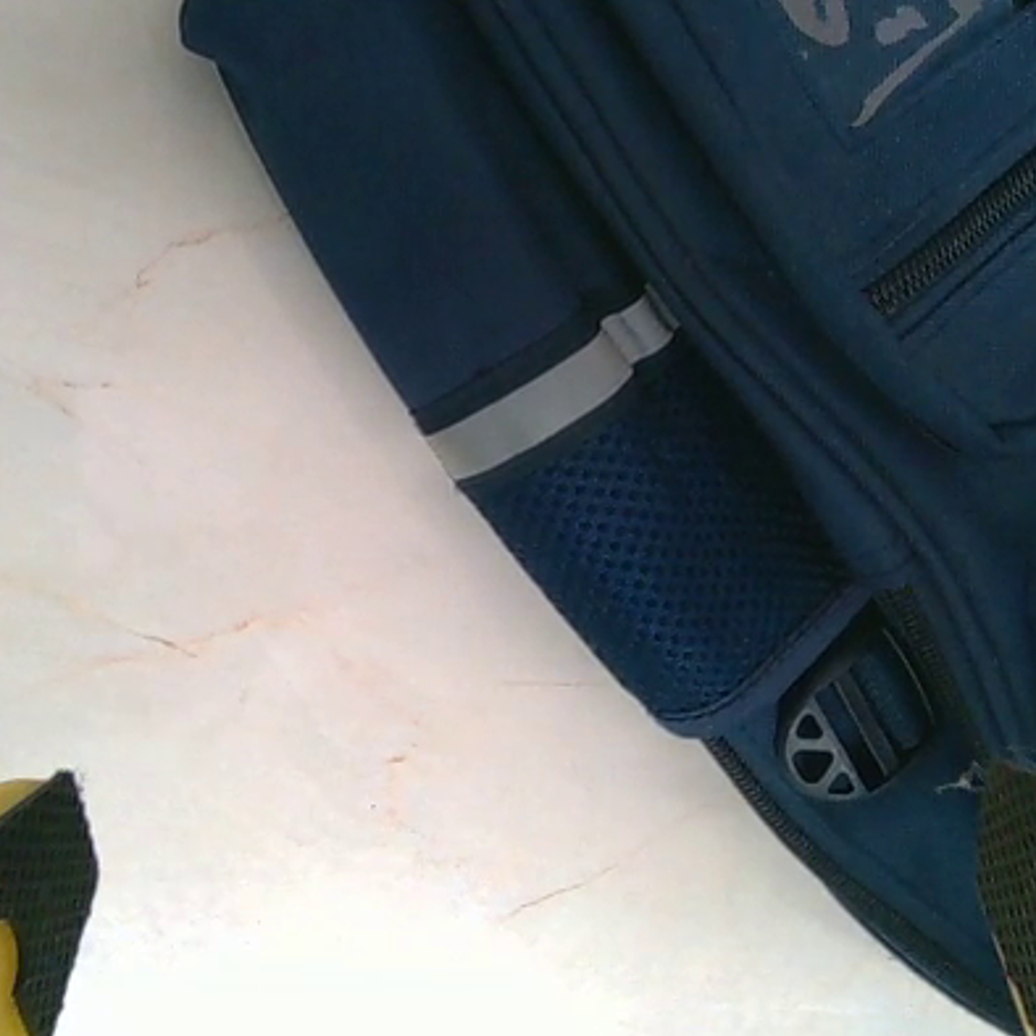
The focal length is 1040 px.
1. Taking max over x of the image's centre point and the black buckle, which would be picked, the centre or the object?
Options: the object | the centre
the object
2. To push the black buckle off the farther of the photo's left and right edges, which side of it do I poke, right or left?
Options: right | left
right
